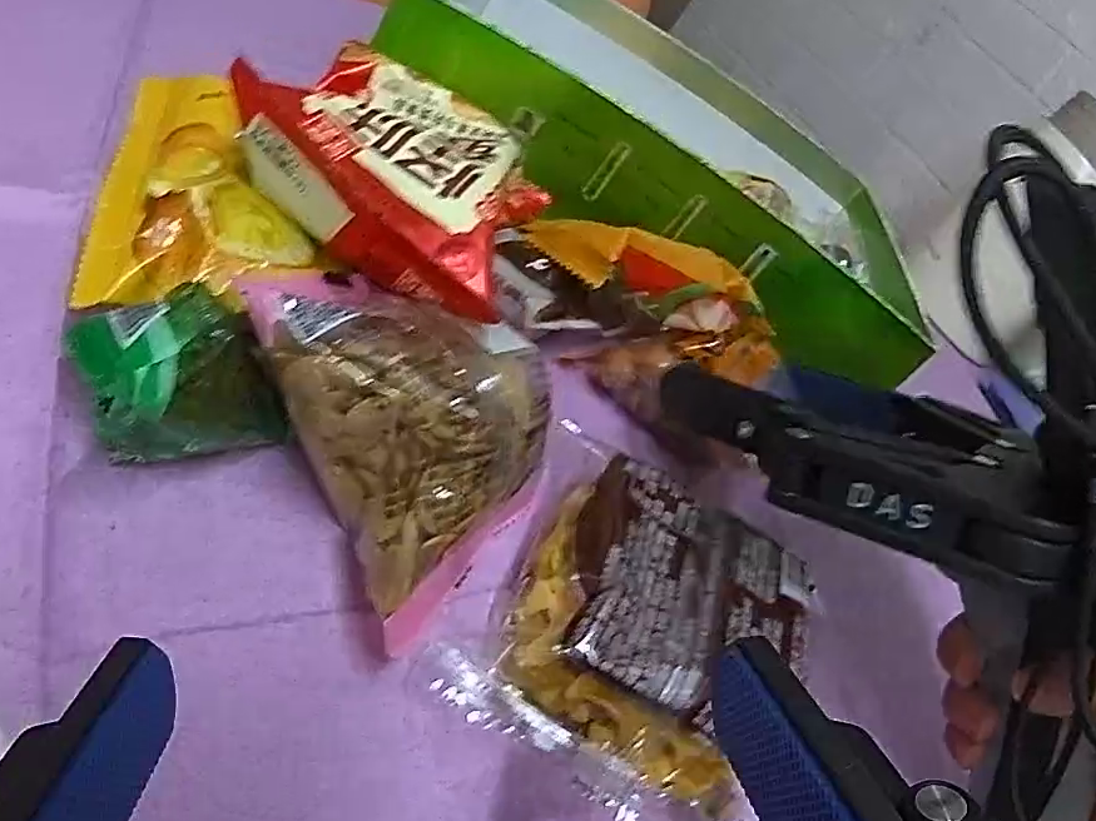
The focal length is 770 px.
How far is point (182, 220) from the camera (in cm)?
17.9
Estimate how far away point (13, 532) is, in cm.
14.6
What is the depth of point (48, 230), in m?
0.200
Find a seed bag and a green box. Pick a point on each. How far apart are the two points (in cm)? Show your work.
Seed bag: at (417, 447), depth ≈ 16.2 cm
Green box: at (640, 160), depth ≈ 28.6 cm
Difference in the image plane ≈ 14.0 cm
Depth difference = 28.6 - 16.2 = 12.4 cm
Distance = sqrt(difference in the image plane^2 + depth difference^2) = sqrt(14.0^2 + 12.4^2) = 18.7 cm
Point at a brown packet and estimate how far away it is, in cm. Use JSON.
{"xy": [640, 606], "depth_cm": 17.1}
